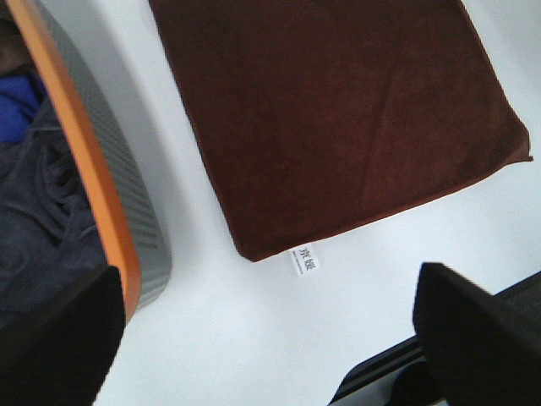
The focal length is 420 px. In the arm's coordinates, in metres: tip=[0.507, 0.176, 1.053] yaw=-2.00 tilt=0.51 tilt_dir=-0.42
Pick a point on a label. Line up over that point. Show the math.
Label: pixel (303, 257)
Going straight down, the gripper lands at: (261, 260)
Gap right in the picture ≈ 0.044 m
Gap up in the picture ≈ 0.003 m
Picture right, in the arm's axes = (cos(yaw), sin(yaw)) = (cos(-2.00), sin(-2.00)) = (-0.416, -0.909)
Picture up, in the arm's axes = (-sin(yaw), cos(yaw)) = (0.909, -0.416)
Move = gap right × picture right + gap up × picture up = 0.044 × (-0.416, -0.909) + 0.003 × (0.909, -0.416) = (-0.016, -0.041) m
Target = tip + move = (0.507, 0.176) + (-0.016, -0.041) = (0.491, 0.135) m
Distance to move = √((-0.016)² + (-0.041)²) = 0.044 m
Already lined up (within 0.02 m)? 0.044 ≥ 0.02, so no
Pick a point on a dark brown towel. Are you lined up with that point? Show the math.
Dark brown towel: pixel (341, 114)
Going straight down, the gripper lands at: (261, 260)
Gap right in the picture ≈ 0.085 m
Gap up in the picture ≈ 0.162 m
Picture right, in the arm's axes = (cos(yaw), sin(yaw)) = (cos(-2.00), sin(-2.00)) = (-0.416, -0.909)
Picture up, in the arm's axes = (-sin(yaw), cos(yaw)) = (0.909, -0.416)
Move = gap right × picture right + gap up × picture up = 0.085 × (-0.416, -0.909) + 0.162 × (0.909, -0.416) = (0.112, -0.145) m
Target = tip + move = (0.507, 0.176) + (0.112, -0.145) = (0.619, 0.031) m
Distance to move = √(0.112² + (-0.145)²) = 0.183 m
Lined up (within 0.02 m)? 0.183 ≥ 0.02, so no
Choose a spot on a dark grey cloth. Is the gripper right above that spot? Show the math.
Dark grey cloth: pixel (49, 238)
Going straight down, the gripper lands at: (261, 260)
Gap right in the picture ≈ -0.185 m
Gap up in the picture ≈ 0.018 m
Picture right, in the arm's axes = (cos(yaw), sin(yaw)) = (cos(-2.00), sin(-2.00)) = (-0.416, -0.909)
Picture up, in the arm's axes = (-sin(yaw), cos(yaw)) = (0.909, -0.416)
Move = gap right × picture right + gap up × picture up = -0.185 × (-0.416, -0.909) + 0.018 × (0.909, -0.416) = (0.093, 0.161) m
Target = tip + move = (0.507, 0.176) + (0.093, 0.161) = (0.600, 0.337) m
Distance to move = √(0.093² + 0.161²) = 0.186 m
Lined up (within 0.02 m)? 0.186 ≥ 0.02, so no
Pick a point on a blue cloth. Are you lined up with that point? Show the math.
Blue cloth: pixel (23, 90)
Going straight down, the gripper lands at: (261, 260)
Gap right in the picture ≈ -0.234 m
Gap up in the picture ≈ 0.159 m
Picture right, in the arm's axes = (cos(yaw), sin(yaw)) = (cos(-2.00), sin(-2.00)) = (-0.416, -0.909)
Picture up, in the arm's axes = (-sin(yaw), cos(yaw)) = (0.909, -0.416)
Move = gap right × picture right + gap up × picture up = -0.234 × (-0.416, -0.909) + 0.159 × (0.909, -0.416) = (0.242, 0.147) m
Target = tip + move = (0.507, 0.176) + (0.242, 0.147) = (0.749, 0.323) m
Distance to move = √(0.242² + 0.147²) = 0.283 m
Lined up (within 0.02 m)? 0.283 ≥ 0.02, so no
